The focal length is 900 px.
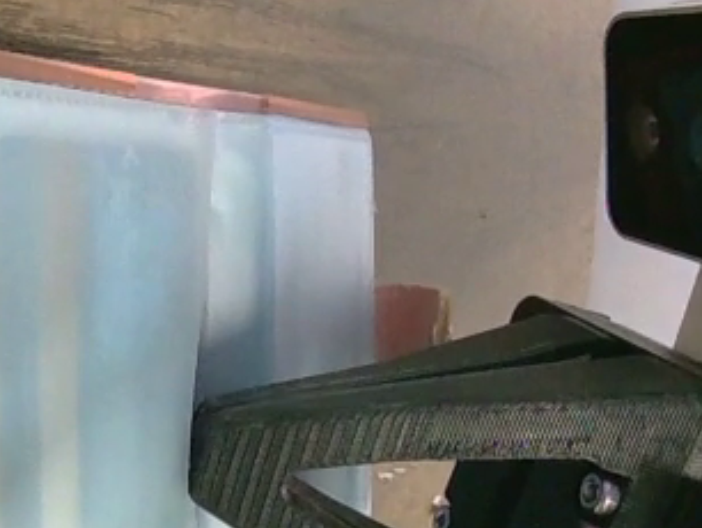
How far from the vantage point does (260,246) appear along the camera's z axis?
0.503 feet

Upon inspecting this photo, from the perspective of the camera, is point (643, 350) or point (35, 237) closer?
point (35, 237)

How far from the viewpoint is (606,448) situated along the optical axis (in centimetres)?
14.0

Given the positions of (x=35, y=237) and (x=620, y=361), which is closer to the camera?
(x=35, y=237)

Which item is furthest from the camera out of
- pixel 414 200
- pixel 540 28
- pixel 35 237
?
pixel 540 28

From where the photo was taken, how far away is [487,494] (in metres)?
0.168

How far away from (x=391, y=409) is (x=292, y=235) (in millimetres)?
41

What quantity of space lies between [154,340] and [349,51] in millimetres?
113

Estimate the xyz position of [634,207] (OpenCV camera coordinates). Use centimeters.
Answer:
(5.2, -1.0, 17.8)

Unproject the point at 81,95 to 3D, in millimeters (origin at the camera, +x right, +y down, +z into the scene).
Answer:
(-31, -19, 103)

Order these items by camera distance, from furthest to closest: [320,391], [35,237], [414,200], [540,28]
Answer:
[540,28] → [414,200] → [320,391] → [35,237]

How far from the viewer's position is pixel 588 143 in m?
0.610

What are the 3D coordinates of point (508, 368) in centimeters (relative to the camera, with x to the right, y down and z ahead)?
(2.7, 1.8, 16.0)

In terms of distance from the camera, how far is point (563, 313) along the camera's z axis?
189 millimetres

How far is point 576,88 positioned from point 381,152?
0.337m

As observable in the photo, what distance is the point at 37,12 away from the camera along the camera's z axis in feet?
0.377

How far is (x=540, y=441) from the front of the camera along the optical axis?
140mm

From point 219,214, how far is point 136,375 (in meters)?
0.033

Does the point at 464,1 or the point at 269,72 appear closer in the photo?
the point at 269,72

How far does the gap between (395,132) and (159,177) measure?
136mm

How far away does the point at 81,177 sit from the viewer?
0.103 meters

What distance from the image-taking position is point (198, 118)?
13.3 centimetres

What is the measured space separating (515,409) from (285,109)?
7.5 cm
